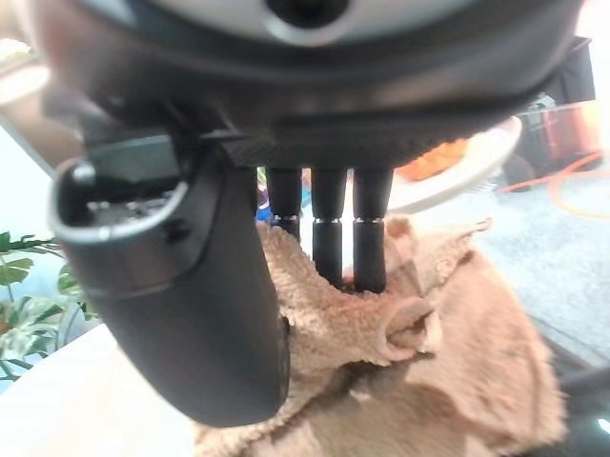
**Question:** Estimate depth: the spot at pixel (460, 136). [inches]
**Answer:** 2.5 in

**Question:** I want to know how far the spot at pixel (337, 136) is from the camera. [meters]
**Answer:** 0.061 m

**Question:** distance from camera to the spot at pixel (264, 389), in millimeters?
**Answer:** 87 mm

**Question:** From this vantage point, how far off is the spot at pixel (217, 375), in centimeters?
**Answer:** 7.5 cm

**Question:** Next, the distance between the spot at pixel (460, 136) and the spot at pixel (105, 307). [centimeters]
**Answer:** 8.4 cm

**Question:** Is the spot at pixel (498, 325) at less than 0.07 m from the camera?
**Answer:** no

